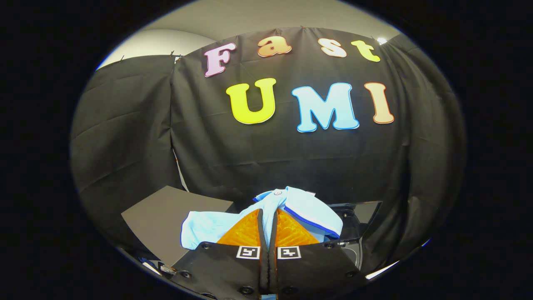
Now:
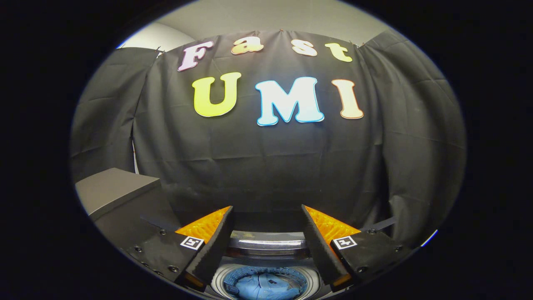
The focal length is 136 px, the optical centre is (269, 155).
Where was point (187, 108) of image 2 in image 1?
[226, 116]
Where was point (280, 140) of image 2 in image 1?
[319, 145]
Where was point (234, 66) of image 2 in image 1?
[266, 70]
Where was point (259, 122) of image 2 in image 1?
[299, 129]
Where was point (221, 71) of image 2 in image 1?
[253, 76]
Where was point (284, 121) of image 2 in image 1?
[323, 128]
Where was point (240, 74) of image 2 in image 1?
[274, 80]
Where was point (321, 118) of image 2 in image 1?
[357, 125]
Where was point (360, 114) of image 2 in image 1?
[391, 118]
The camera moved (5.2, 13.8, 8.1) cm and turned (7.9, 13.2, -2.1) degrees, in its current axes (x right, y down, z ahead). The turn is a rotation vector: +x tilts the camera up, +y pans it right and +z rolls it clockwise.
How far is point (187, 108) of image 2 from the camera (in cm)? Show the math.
In image 1: (226, 116)
Lens distortion: too large to triangulate
Depth ~ 67.9 cm
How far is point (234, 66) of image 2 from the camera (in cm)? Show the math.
In image 1: (266, 70)
Lens distortion: too large to triangulate
Depth ~ 66.0 cm
